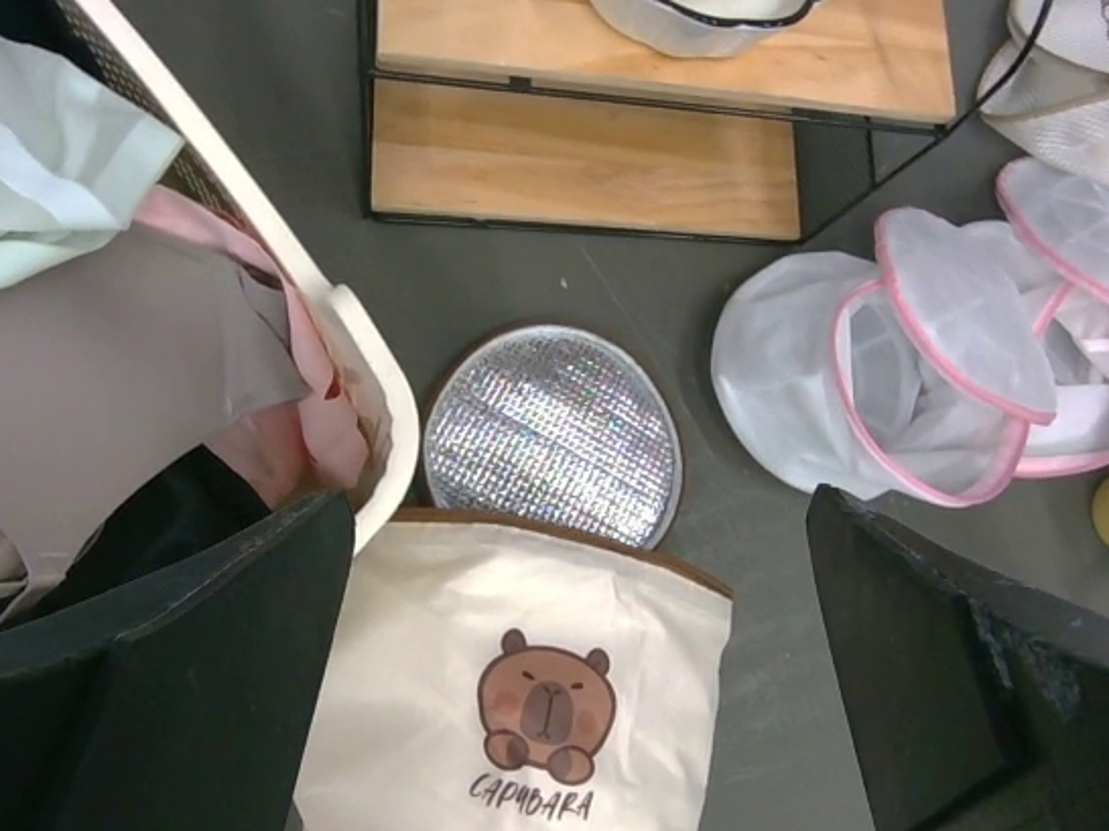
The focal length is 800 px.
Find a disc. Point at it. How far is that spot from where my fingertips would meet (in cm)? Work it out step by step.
Where the fingertips would meet: at (576, 510), depth: about 14.9 cm
Disc: at (551, 431), depth: about 48.7 cm
Ahead = object depth - fingertip depth = 48.7 - 14.9 = 33.8 cm
Right of the fingertips: about -1.3 cm
Down from the fingertips: about -0.4 cm
Distance = sqrt(ahead^2 + right^2 + down^2) = sqrt(33.8^2 + (-1.3)^2 + (-0.4)^2) = 33.8 cm
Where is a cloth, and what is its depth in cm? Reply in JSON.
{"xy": [520, 734], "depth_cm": 32.9}
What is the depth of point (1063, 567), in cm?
56.6
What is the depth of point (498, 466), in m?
0.477
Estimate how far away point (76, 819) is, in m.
0.070
